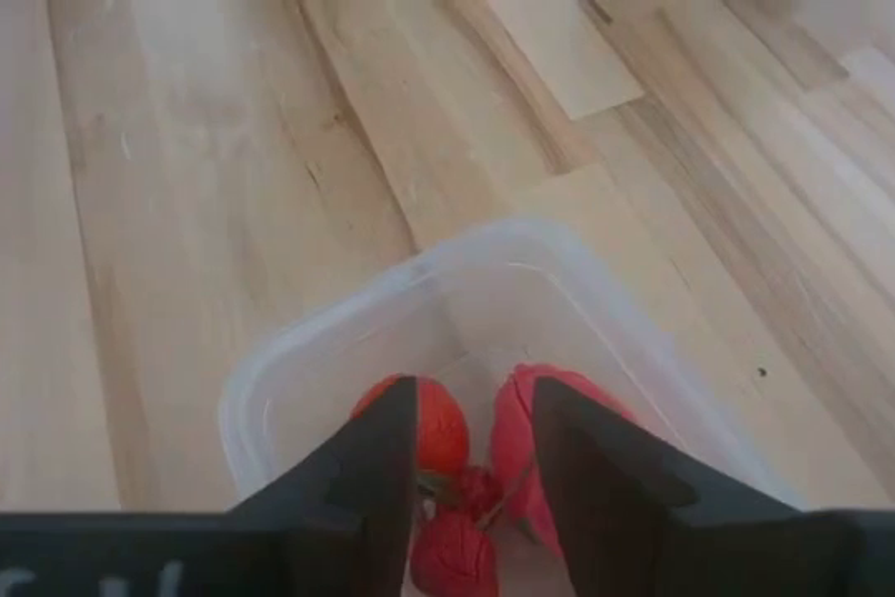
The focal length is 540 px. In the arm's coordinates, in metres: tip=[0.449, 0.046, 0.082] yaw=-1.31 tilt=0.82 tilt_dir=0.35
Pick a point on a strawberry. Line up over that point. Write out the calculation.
Strawberry: at (453, 556)
Where the gripper would land: (487, 450)
Error right in the picture: about -0.010 m
Error up in the picture: about -0.029 m
Picture right, in the arm's axes = (cos(yaw), sin(yaw)) = (cos(-1.31), sin(-1.31)) = (0.258, -0.966)
Picture up, in the arm's axes = (-sin(yaw), cos(yaw)) = (0.966, 0.258)
Move = error right * picture right + error up * picture up = -0.010 * (0.258, -0.966) + (-0.029) * (0.966, 0.258) = (-0.031, 0.002) m
New position = tip + move = (0.449, 0.046) + (-0.031, 0.002) = (0.418, 0.048) m
Distance to move = sqrt((-0.031)^2 + 0.002^2) = 0.031 m
Lined up before the move (within 0.02 m)? 0.031 >= 0.02, so no
